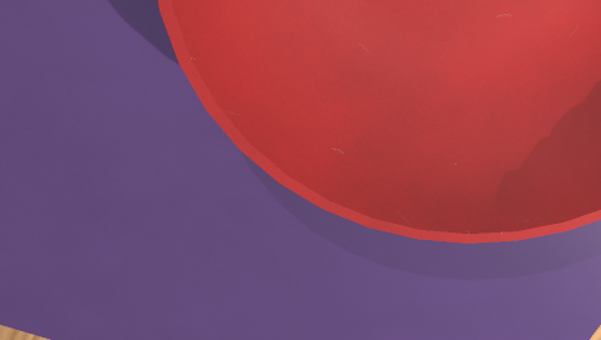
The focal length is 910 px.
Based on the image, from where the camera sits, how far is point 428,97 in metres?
0.241

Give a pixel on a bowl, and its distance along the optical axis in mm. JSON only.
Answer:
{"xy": [490, 6], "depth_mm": 231}

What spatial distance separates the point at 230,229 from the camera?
277 mm

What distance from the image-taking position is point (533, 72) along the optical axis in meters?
0.238

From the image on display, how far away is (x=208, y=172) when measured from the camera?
267 millimetres

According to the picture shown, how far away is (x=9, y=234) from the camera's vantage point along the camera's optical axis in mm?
281

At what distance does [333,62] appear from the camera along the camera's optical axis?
0.770 ft

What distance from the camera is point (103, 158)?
10.45 inches

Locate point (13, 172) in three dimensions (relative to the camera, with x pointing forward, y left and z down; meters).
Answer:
(0.269, 0.081, 0.001)

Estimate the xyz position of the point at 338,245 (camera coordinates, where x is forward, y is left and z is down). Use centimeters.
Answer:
(27.9, -1.2, 2.3)

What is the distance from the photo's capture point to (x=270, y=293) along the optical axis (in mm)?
290
